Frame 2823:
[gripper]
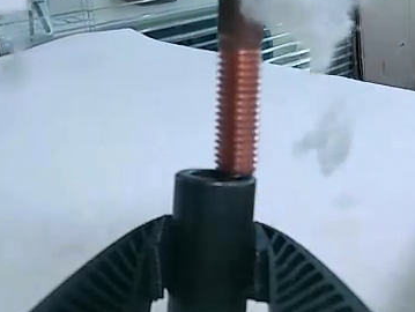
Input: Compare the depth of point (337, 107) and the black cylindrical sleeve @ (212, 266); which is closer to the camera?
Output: black cylindrical sleeve @ (212, 266)
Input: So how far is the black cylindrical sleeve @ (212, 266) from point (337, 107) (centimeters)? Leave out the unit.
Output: 33.0
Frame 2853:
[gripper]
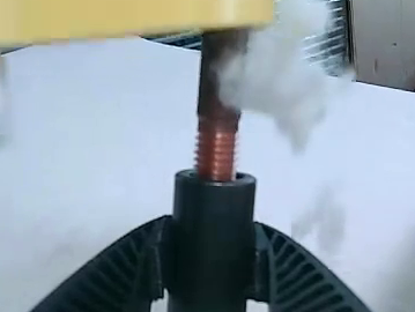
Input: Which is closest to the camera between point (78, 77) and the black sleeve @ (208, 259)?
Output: black sleeve @ (208, 259)
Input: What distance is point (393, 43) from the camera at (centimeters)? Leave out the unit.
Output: 110.6
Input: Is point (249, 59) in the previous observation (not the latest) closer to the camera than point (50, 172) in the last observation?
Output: Yes
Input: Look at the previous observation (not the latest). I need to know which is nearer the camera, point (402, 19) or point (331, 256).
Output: point (331, 256)
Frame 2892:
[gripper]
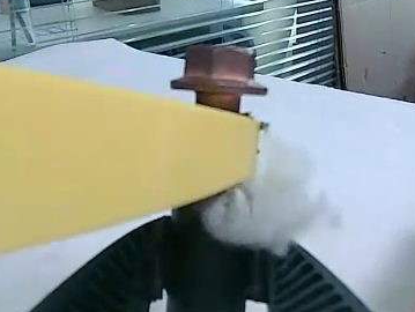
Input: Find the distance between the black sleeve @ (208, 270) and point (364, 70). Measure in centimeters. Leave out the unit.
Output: 104.3
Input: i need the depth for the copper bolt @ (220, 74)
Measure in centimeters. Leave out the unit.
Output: 12.1
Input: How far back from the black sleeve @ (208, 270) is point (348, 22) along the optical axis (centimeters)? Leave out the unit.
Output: 87.8
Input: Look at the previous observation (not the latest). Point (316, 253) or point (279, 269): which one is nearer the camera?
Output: point (279, 269)
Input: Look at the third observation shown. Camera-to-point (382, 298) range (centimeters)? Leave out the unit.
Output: 22.6
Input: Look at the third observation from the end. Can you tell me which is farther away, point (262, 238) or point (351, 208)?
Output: point (351, 208)
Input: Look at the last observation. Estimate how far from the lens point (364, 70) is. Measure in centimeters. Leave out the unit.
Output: 108.7
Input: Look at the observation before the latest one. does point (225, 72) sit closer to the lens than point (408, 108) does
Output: Yes
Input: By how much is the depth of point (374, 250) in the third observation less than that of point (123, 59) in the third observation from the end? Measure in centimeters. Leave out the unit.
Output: 32.8
